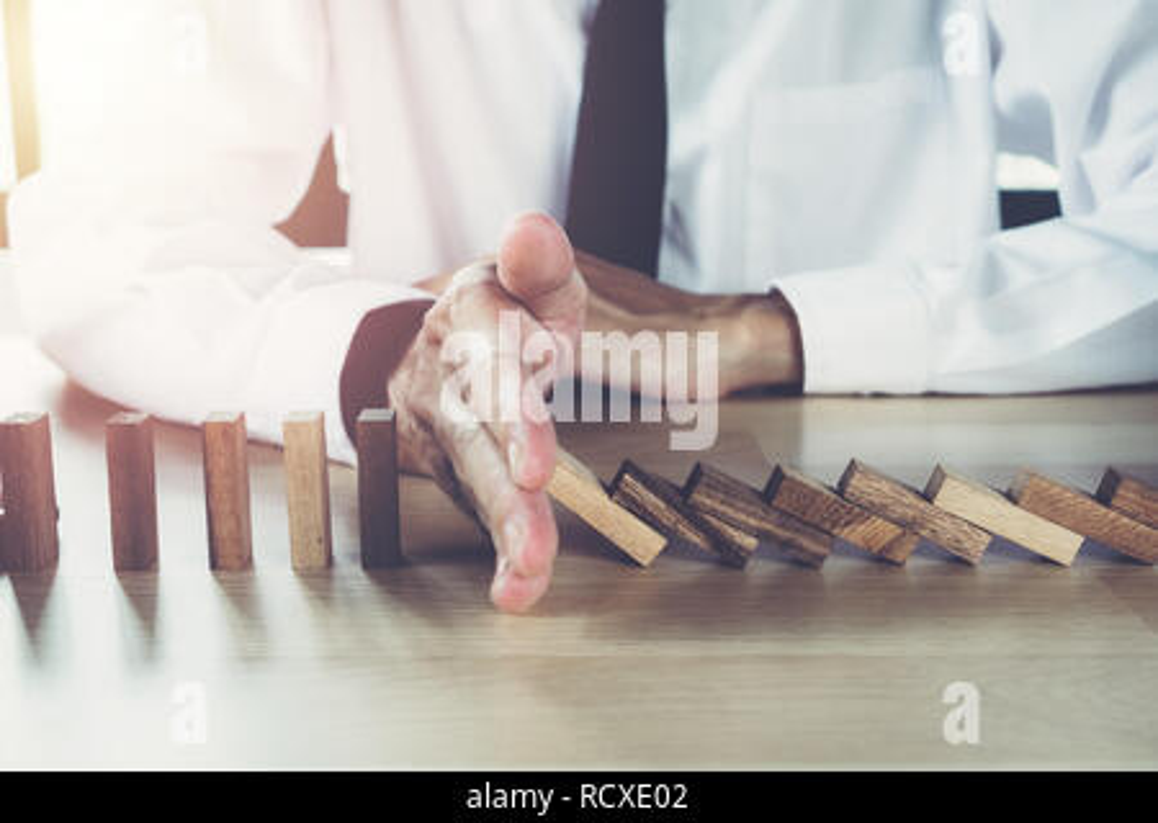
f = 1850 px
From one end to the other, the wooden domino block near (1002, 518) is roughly 7.0 cm.
